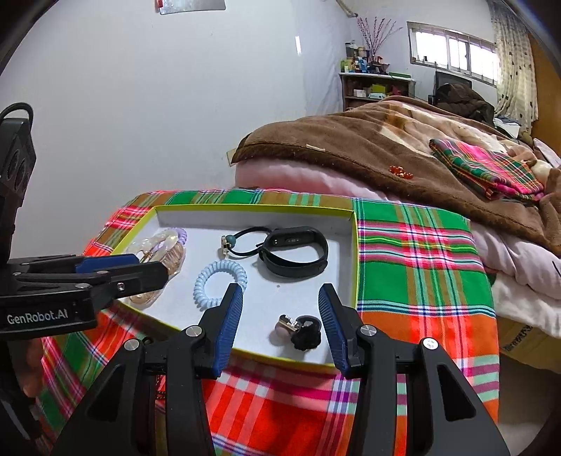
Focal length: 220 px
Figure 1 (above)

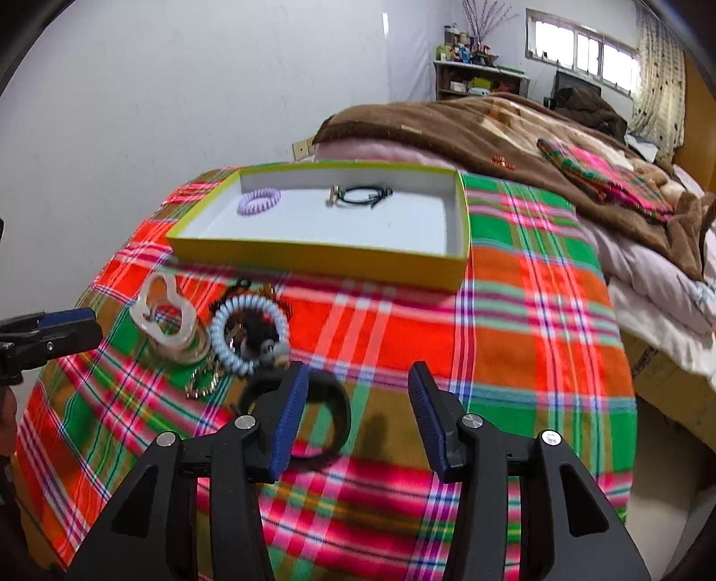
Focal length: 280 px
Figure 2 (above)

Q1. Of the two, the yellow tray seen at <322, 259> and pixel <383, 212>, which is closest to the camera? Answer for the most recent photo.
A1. The yellow tray seen at <322, 259>.

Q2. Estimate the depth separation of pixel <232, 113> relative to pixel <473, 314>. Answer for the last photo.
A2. 60.8 cm.

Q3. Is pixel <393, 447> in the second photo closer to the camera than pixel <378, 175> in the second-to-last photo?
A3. Yep.

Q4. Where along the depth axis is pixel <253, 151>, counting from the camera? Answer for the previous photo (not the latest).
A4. 44.9 cm.

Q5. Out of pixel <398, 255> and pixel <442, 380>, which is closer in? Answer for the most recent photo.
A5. Pixel <442, 380>.

